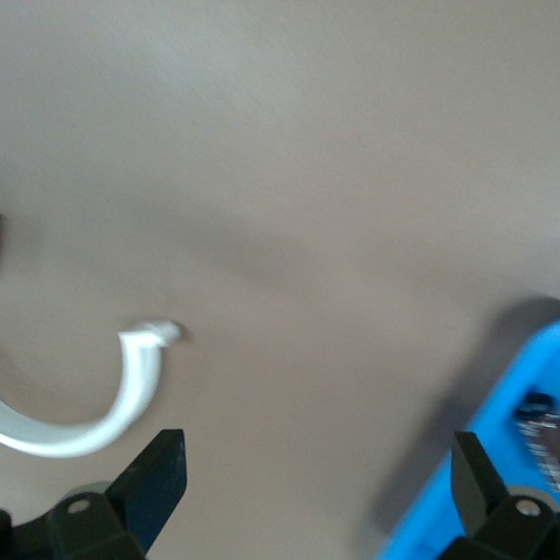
forward gap from the jaw tips along the tool axis to the white curved bracket - 16.8 cm
the white curved bracket lateral offset from the fingertips - left: 23.2 cm
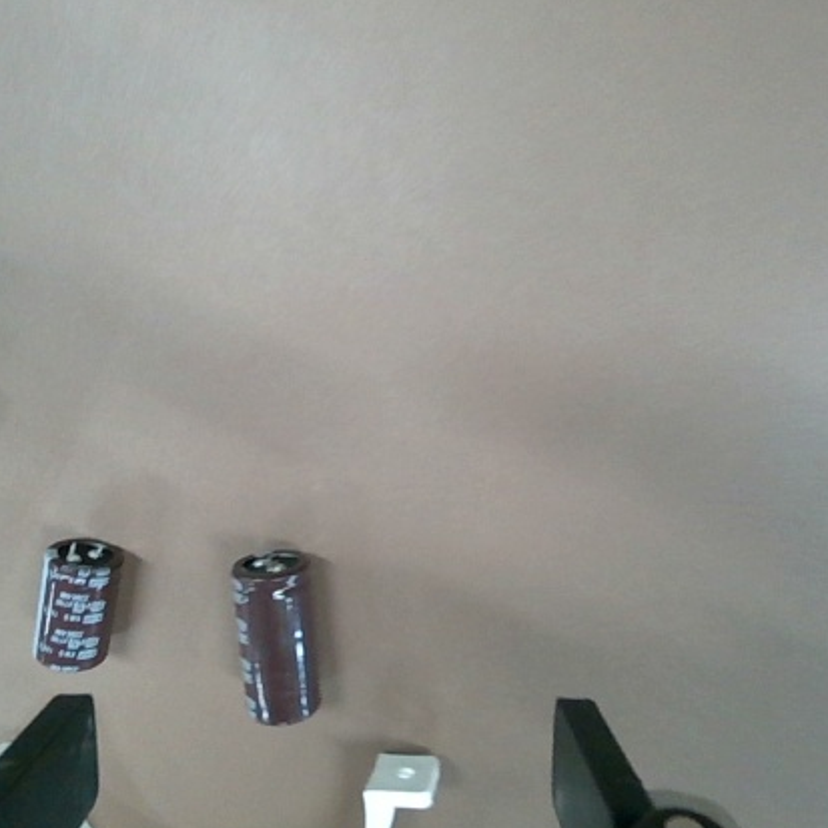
forward gap from the jaw tips along the tool axis to the capacitor at (271, 582) - 12.6 cm
the capacitor at (271, 582) lateral offset from the fingertips - left: 2.8 cm
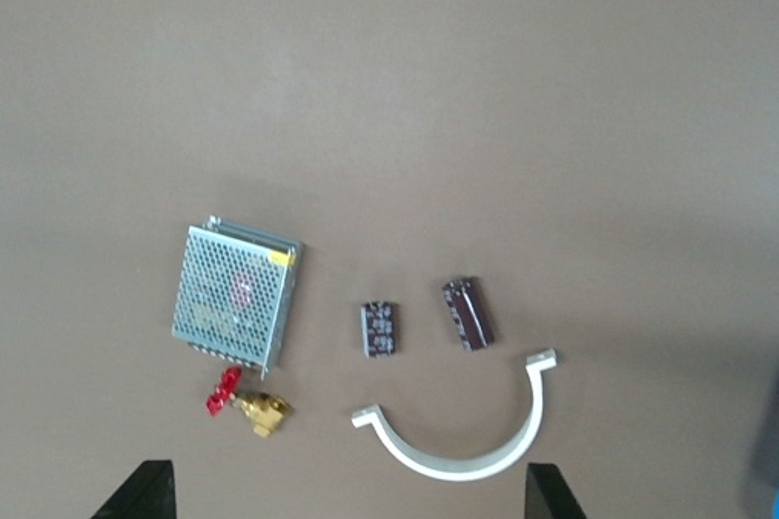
forward gap from the jaw tips along the tool axis to the perforated metal power supply - 38.4 cm
the perforated metal power supply lateral offset from the fingertips - left: 12.5 cm
